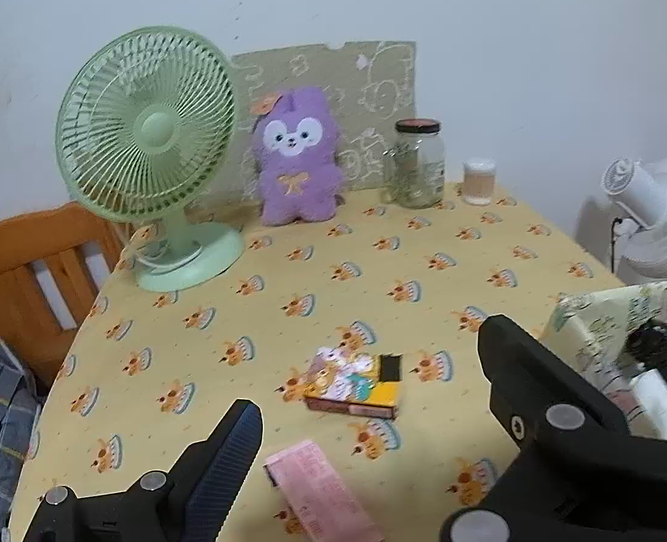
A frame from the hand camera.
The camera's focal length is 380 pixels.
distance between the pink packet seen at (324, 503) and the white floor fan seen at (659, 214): 81.3 centimetres
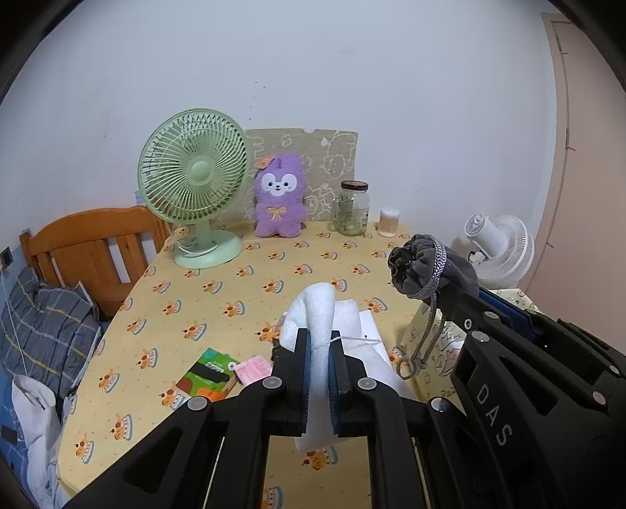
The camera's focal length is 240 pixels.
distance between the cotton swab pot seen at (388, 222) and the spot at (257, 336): 47.7 centimetres
